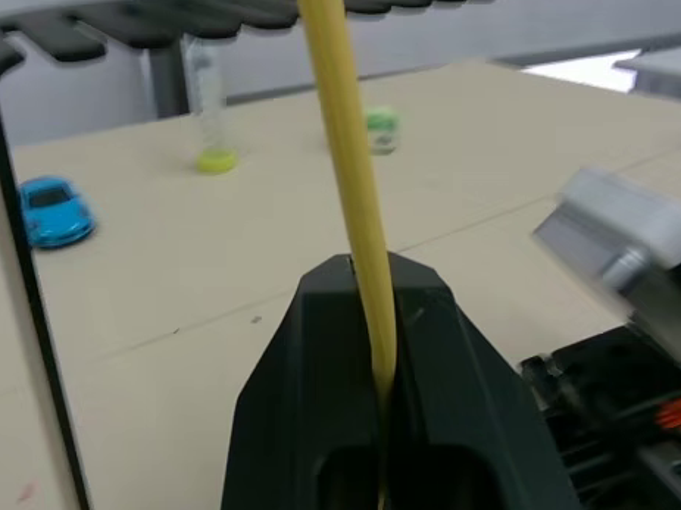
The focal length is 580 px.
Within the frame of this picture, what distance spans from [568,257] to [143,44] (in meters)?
0.130

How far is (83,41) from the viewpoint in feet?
0.245

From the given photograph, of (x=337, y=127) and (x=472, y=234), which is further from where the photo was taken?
(x=472, y=234)

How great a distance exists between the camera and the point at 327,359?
0.064m

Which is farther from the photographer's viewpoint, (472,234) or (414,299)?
(472,234)

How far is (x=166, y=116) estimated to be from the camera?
2.554 feet

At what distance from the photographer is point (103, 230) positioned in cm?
42.6

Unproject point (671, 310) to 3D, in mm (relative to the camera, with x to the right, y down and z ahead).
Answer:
(86, 14, 155)

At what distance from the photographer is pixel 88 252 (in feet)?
1.303

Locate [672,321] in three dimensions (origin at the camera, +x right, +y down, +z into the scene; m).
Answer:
(0.087, 0.017, 0.156)

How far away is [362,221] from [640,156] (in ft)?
1.789

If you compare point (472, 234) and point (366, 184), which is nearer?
point (366, 184)

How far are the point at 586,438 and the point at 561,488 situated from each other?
13.4cm

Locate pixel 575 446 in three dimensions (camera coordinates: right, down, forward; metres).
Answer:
(0.070, 0.057, 0.180)

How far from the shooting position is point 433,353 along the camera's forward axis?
65 mm

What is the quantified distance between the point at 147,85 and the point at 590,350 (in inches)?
28.68

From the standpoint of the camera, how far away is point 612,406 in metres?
0.169

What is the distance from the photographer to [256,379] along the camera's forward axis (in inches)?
2.60

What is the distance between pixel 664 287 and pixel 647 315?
0.012m

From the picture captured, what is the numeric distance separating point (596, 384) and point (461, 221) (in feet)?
0.836

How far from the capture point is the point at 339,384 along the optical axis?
2.43 inches
